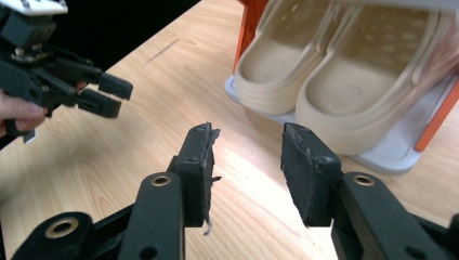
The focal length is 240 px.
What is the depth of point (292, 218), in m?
0.22
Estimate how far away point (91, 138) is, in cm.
37.1
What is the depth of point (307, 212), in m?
0.08
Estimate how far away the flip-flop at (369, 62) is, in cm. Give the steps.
Real size ≈ 9.9 cm
Opposite edges: (336, 36), (416, 100)
Size in pixels = √((416 - 336)² + (100 - 36)²) = 102 px
Depth = focal length · real size / size in pixels = 240 · 9.9 / 102 = 23.3 cm
